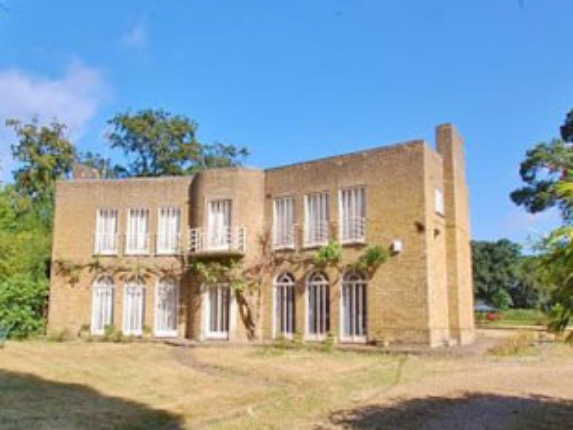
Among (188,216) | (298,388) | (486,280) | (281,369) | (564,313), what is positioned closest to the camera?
(564,313)

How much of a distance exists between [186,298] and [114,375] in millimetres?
10758

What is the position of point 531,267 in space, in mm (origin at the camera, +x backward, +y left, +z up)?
(-4520, -1951, -429)

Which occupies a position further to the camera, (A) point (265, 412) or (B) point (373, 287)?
(B) point (373, 287)

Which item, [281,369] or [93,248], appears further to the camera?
[93,248]

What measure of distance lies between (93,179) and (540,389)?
2014 centimetres

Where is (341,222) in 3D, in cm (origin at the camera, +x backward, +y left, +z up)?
(-1945, -189, -30)

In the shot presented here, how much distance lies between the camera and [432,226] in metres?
18.5

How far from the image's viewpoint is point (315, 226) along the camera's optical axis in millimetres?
20031

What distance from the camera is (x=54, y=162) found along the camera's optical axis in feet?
123

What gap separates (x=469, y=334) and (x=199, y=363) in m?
11.0

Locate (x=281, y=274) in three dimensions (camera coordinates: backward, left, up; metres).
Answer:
(-20.45, 0.21, -2.26)

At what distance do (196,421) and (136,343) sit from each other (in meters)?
14.5

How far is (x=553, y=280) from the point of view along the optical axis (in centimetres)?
435

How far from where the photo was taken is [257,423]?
680cm

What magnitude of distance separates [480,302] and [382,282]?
43168mm

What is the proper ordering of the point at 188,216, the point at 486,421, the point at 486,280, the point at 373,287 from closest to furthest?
the point at 486,421, the point at 373,287, the point at 188,216, the point at 486,280

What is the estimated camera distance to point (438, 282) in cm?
1860

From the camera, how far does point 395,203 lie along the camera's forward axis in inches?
724

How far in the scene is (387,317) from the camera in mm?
17876

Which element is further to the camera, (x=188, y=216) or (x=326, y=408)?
(x=188, y=216)

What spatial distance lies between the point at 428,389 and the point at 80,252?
58.3 feet

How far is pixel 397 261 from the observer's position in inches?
710
